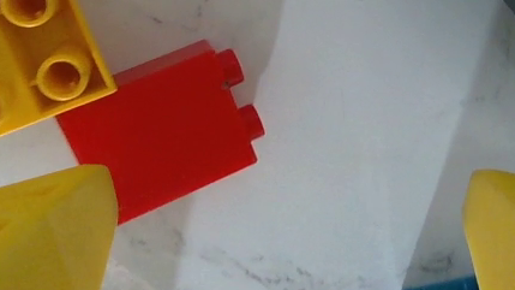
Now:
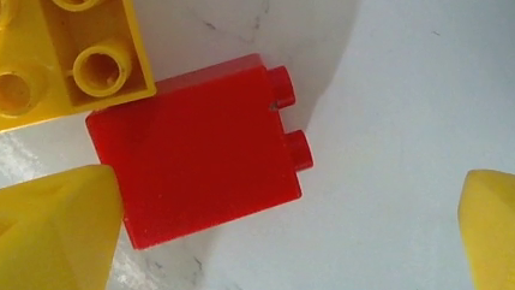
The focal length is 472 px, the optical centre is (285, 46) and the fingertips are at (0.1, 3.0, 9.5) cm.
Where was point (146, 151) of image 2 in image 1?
[116, 141]
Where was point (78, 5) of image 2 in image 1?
[33, 21]
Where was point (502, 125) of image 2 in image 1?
[426, 70]
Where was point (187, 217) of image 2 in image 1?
[157, 192]
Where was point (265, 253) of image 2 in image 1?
[236, 214]
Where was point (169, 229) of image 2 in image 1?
[142, 204]
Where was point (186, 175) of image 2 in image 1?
[154, 156]
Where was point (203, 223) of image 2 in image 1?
[173, 195]
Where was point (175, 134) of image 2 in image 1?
[140, 122]
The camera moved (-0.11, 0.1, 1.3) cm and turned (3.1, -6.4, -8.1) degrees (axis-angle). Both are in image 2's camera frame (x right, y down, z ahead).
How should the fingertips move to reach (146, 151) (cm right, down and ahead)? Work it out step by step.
Same point in image 1: (116, 141)
Lens distortion: small, but the parallax is too slight for a reliable depth
Estimated depth ≈ 9.7 cm
Right of the camera = (x − centre x) × depth / focal length = (146 − 285) × 9.7 / 472 = -2.9 cm
Down from the camera = (y − centre y) × depth / focal length = (151 − 46) × 9.7 / 472 = 2.2 cm
Offset = (right, down, depth) − fingertips = (-2.9, 2.2, 9.7) − (0.1, 3.0, 9.5) = (-3.0, -0.8, 0.2) cm
Is that point where the fingertips would close? maybe
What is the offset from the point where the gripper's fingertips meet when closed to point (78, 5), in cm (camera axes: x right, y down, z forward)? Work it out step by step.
Same point in image 1: (33, 21)
Lens distortion: small
Without the rotation = (33, 21) rotated by (-3.1, 6.4, 8.1) degrees = (102, 17)
Disparity in x = 102 − 78 = 24 px
Pixels from centre = 102 − 285 = -183 px
Depth = (focal length × move right − pixels from centre × move ahead) / disparity = (472 × (-0.11) − (-183) × 1.3) / 24 = (-51.92 − (-237.9)) / 24 = 185.98 / 24 = 7.7 cm
Right of the camera = (x − centre x) × depth / focal length = (78 − 285) × 7.7 / 472 = -3.4 cm
Down from the camera = (y − centre y) × depth / focal length = (5 − 46) × 7.7 / 472 = -0.7 cm
Offset = (right, down, depth) − fingertips = (-3.4, -0.7, 7.7) − (0.1, 3.0, 9.5) = (-3.5, -3.7, -1.8) cm
Is that point where the fingertips would close? no
